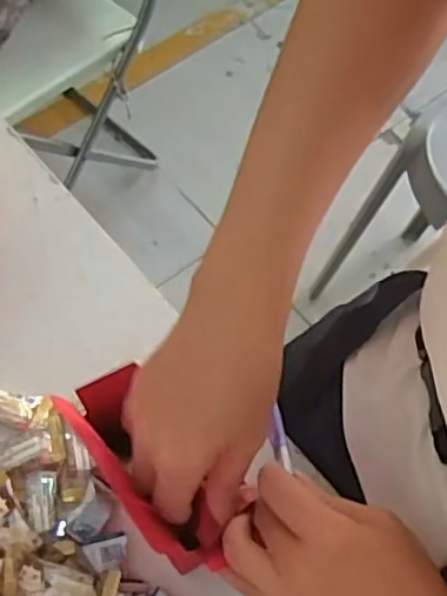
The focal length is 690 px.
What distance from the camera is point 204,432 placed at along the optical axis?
319 millimetres

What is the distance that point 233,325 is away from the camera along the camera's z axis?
326mm

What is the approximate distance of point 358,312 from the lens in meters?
0.444

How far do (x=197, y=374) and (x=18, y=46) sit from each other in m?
0.973

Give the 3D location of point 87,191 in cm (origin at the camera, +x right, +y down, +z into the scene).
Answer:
(-30.1, -22.9, 151.6)

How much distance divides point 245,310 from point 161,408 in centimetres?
6.0

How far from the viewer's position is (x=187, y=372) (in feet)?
1.056

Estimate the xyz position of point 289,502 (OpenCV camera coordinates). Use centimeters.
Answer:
(3.1, 9.8, 32.6)

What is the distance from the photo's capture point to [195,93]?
1663mm

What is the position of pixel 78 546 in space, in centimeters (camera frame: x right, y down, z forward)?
(-9.8, 16.8, 44.0)

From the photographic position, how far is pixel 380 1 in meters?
0.311

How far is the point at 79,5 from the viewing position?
46.85 inches

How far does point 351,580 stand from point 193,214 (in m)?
1.266

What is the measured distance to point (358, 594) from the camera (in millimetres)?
303

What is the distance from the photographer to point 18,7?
41.58 inches
